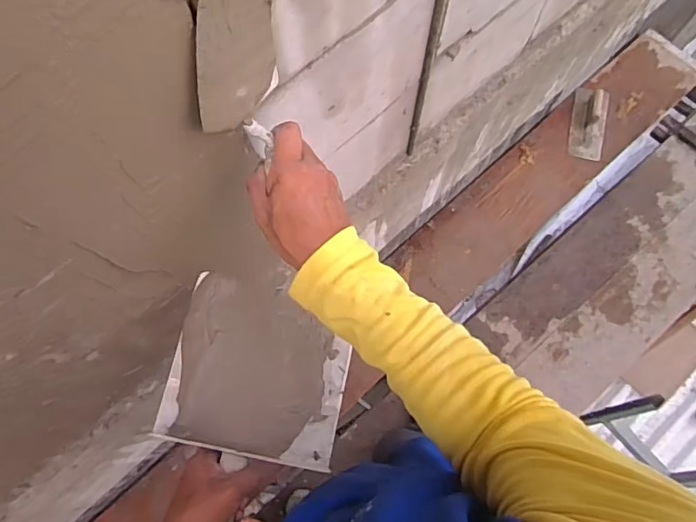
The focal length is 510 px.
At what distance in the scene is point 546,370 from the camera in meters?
1.486

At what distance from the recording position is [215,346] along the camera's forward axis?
63.2 centimetres

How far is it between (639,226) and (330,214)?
1.437 meters

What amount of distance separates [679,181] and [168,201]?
5.406 feet

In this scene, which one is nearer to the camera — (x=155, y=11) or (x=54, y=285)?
(x=155, y=11)

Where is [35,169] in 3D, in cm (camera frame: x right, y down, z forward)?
(-22.6, -6.6, 36.3)

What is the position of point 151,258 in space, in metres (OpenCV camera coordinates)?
(-0.219, -0.003, 0.560)

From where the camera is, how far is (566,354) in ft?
4.933

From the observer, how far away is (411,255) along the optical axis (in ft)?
5.241

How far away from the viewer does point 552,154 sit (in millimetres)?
1701

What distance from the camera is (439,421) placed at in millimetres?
442

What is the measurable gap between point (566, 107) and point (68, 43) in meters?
1.741

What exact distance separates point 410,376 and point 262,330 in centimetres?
25.8

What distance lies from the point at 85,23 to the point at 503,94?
0.875 meters

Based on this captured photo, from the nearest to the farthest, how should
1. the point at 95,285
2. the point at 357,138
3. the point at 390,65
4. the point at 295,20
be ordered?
the point at 295,20, the point at 95,285, the point at 390,65, the point at 357,138

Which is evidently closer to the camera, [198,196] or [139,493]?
[198,196]

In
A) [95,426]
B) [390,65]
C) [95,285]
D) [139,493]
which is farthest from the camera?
[139,493]

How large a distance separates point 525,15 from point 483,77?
12.1 cm

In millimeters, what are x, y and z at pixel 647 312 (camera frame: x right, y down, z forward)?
(874, 152, 1514)

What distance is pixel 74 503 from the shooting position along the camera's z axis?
3.379 feet

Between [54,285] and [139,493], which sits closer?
[54,285]

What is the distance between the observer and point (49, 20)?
28.4 centimetres

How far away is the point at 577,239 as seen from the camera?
1572mm
